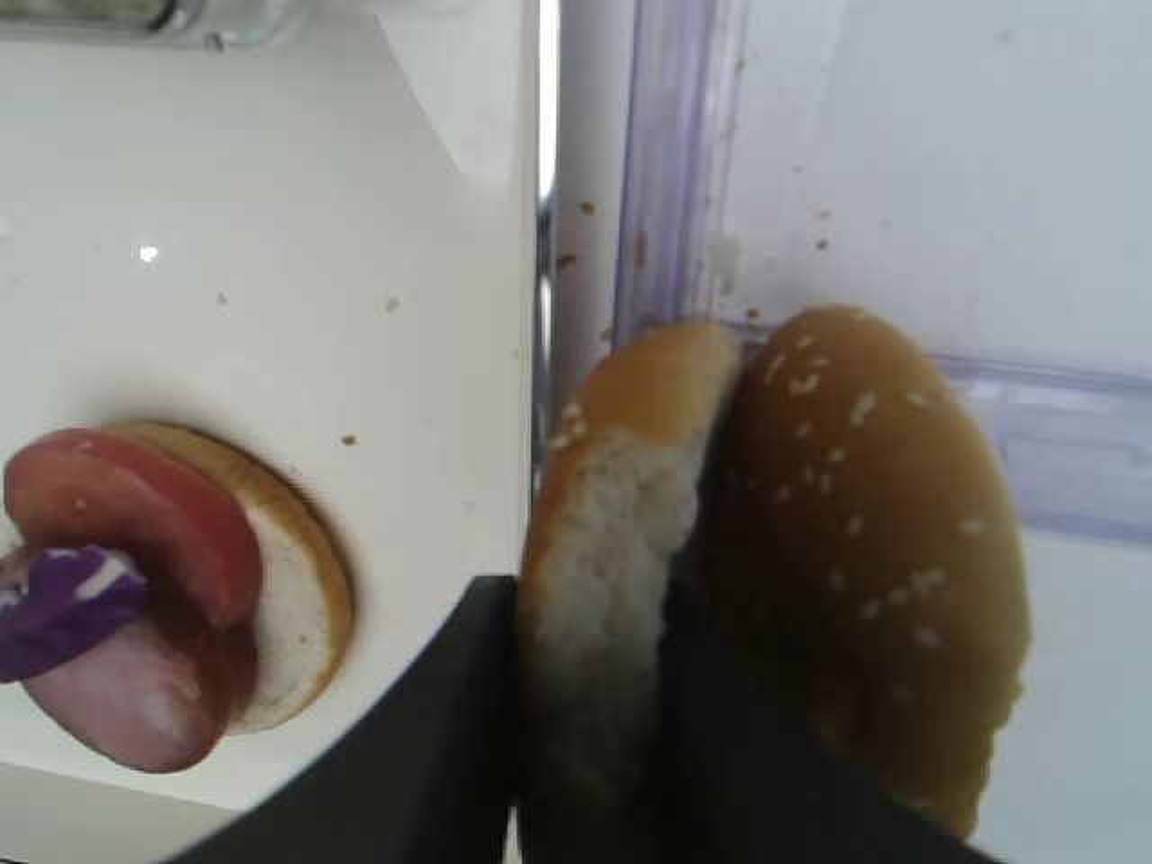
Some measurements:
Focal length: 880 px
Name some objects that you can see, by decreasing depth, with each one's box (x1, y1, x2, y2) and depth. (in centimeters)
bread slice: [110, 421, 353, 734], 20.3 cm
red tomato slice: [4, 428, 263, 630], 18.5 cm
white tray: [0, 11, 536, 810], 18.0 cm
purple cabbage piece: [0, 547, 149, 682], 17.8 cm
clear plastic tray: [616, 0, 1152, 545], 15.1 cm
bread slice: [518, 322, 738, 862], 9.3 cm

